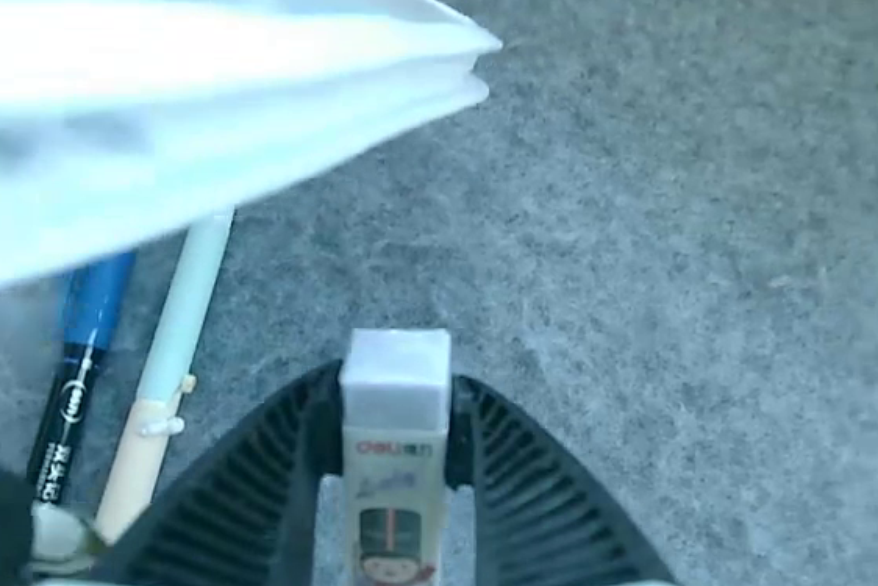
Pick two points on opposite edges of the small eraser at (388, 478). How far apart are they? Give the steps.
Real size ≈ 1.7 cm
Edge pixels: (342, 478), (444, 478)
Size in the image = 444 − 342 = 102 px
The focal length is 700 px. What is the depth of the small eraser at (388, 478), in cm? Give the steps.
Depth = focal length × real size / size in the image = 700 × 1.7 / 102 = 11.7 cm
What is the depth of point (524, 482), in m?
0.10
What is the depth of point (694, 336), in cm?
22.6
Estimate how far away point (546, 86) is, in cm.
25.9
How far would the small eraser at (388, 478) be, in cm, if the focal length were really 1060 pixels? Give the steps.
Depth = focal length × real size / size in the image = 1060 × 1.7 / 102 = 17.7 cm
